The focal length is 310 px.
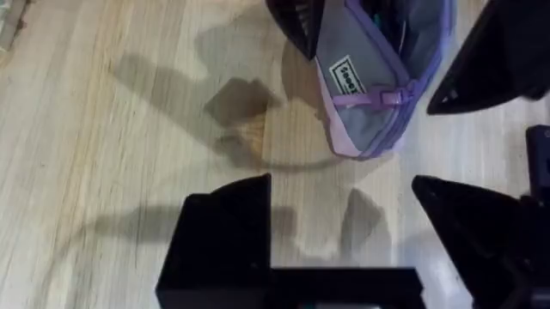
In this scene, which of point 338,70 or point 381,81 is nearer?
point 381,81

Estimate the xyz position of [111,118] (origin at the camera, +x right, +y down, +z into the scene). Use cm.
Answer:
(-14.1, -3.4, 27.4)

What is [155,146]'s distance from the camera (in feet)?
0.903

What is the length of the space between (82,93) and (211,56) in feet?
0.389

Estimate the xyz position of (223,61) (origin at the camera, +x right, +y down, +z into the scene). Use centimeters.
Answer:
(-4.7, -9.3, 30.2)

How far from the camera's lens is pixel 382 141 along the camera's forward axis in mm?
258

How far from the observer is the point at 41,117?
264 millimetres

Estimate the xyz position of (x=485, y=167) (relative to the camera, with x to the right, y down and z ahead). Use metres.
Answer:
(0.222, 0.011, 0.327)

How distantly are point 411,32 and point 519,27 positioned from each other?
0.130 meters

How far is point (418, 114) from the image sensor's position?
12.86 inches

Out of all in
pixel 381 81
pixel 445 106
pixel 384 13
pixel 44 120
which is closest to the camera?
pixel 445 106

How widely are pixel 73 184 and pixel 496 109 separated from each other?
0.426 m

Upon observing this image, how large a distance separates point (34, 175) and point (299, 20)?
0.794 feet

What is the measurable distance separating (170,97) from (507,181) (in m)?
0.351

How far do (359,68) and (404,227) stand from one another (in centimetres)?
15.6

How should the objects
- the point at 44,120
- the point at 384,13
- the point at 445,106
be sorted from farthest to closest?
the point at 384,13
the point at 44,120
the point at 445,106

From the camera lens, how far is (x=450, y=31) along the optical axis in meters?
0.230

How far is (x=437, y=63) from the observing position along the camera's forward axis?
0.744 ft

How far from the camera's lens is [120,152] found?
26.9cm

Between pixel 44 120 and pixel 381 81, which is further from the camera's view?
pixel 44 120

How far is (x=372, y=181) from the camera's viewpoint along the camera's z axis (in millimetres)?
302

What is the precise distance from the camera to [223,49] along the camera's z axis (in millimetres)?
305

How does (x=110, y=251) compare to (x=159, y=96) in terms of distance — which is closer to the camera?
(x=110, y=251)
